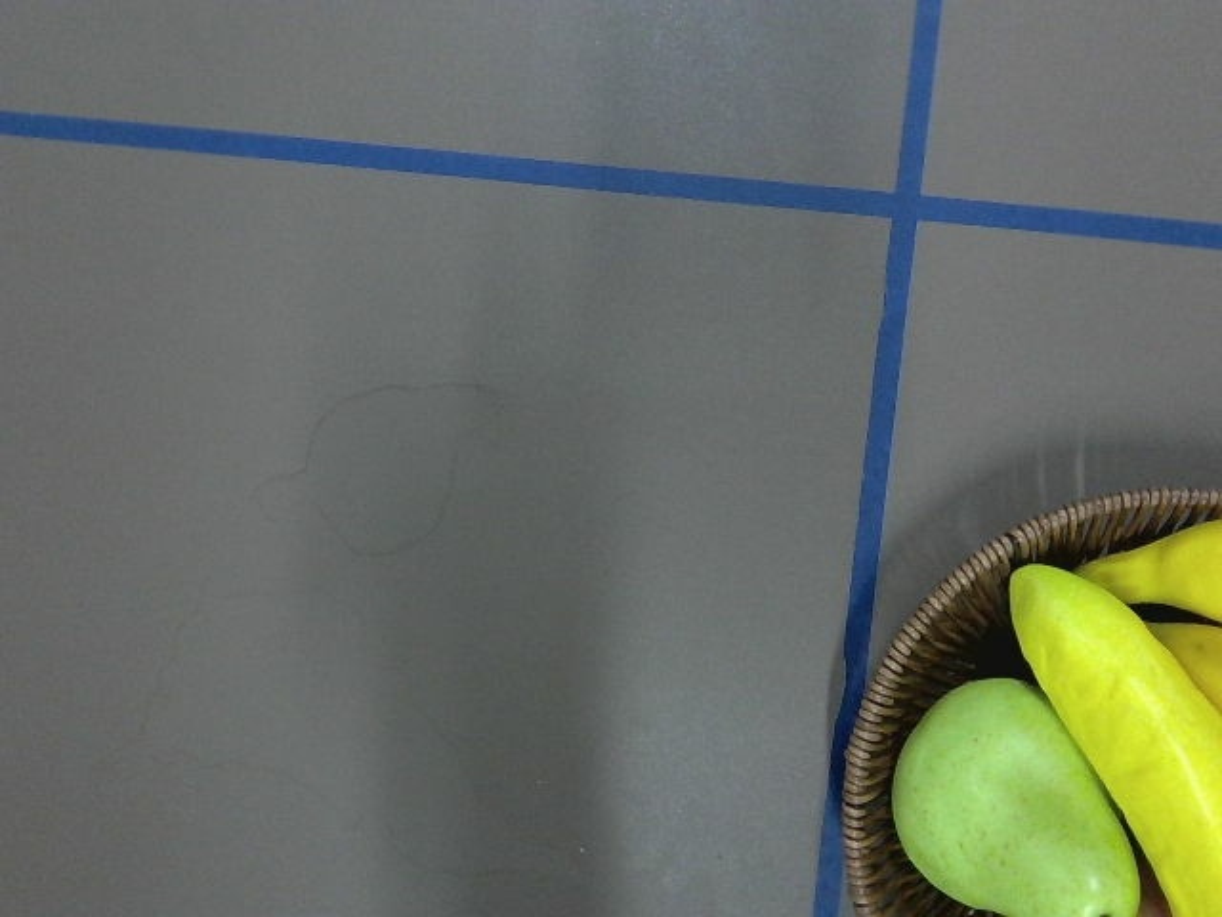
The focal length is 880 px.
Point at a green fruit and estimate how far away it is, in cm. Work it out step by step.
Location: (1007, 822)
Edge pixels: (917, 866), (1095, 777)
Apparent size = sqrt((1095 - 917)^2 + (866 - 777)^2) = 199 px
True size ≈ 6.5 cm
Distance = focal length * true size / apparent size = 880 * 6.5 / 199 = 28.7 cm
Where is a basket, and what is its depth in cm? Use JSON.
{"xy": [957, 639], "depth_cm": 32.9}
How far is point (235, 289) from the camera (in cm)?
36.5
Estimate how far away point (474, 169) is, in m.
0.360
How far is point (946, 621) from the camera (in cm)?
32.1
